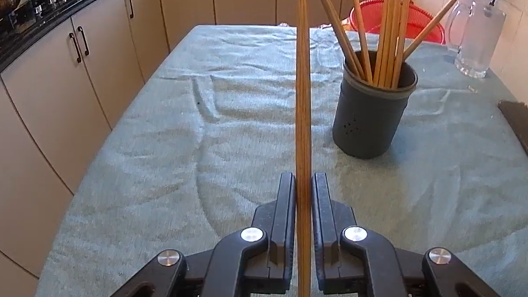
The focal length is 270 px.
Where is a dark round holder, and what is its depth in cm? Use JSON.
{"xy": [368, 112], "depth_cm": 26.6}
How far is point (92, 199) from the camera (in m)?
0.220
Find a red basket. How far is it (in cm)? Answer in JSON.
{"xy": [371, 9], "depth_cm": 93.8}
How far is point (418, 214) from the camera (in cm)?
25.0
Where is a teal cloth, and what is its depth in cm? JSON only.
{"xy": [201, 148], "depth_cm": 30.0}
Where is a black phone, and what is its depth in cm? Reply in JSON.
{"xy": [520, 118], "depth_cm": 37.6}
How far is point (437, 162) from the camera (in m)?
0.307
